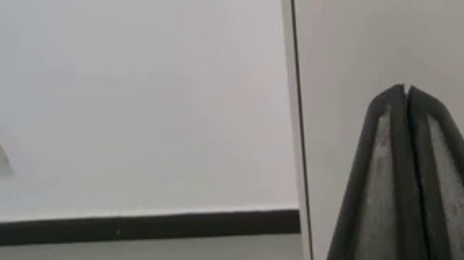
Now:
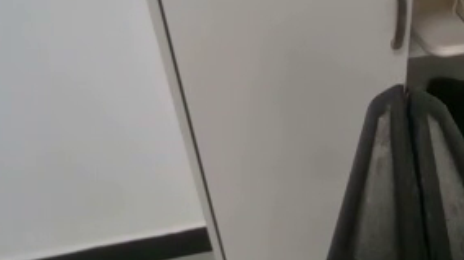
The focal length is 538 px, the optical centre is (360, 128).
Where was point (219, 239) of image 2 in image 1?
[309, 222]
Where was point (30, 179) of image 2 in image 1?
[144, 141]
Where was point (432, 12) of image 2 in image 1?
out of view
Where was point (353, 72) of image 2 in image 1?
out of view
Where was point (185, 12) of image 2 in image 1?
[314, 0]
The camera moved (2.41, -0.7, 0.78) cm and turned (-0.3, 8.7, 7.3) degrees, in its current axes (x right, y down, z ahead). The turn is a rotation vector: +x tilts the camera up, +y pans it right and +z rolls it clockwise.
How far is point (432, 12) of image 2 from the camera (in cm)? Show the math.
Match in image 1: out of view, so can't triangulate
Depth ~ 73.2 cm
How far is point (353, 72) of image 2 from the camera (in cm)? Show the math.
Match in image 1: out of view, so can't triangulate
Depth ~ 59.7 cm
